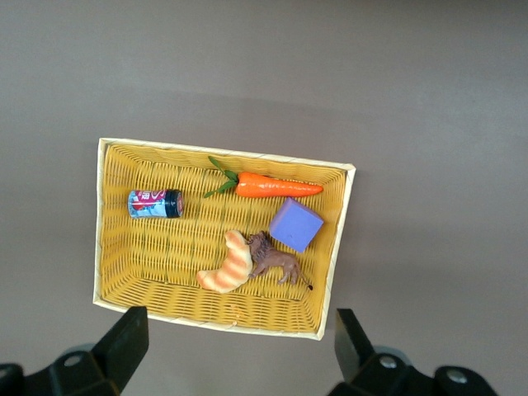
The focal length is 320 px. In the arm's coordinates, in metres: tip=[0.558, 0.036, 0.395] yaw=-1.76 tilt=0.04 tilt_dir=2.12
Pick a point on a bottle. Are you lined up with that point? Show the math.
Bottle: at (162, 202)
Where the gripper would land: (264, 201)
Error right in the image ≈ -0.161 m
Error up in the image ≈ 0.007 m
Image right, in the arm's axes = (cos(yaw), sin(yaw)) = (cos(-1.76), sin(-1.76)) = (-0.188, -0.982)
Image up, in the arm's axes = (-sin(yaw), cos(yaw)) = (0.982, -0.188)
Move = error right × image right + error up × image up = -0.161 × (-0.188, -0.982) + 0.007 × (0.982, -0.188) = (0.037, 0.157) m
New position = tip + move = (0.558, 0.036) + (0.037, 0.157) = (0.595, 0.193) m
Length of the move = √(0.037² + 0.157²) = 0.161 m
Lined up (within 0.02 m)? 0.161 ≥ 0.02, so no
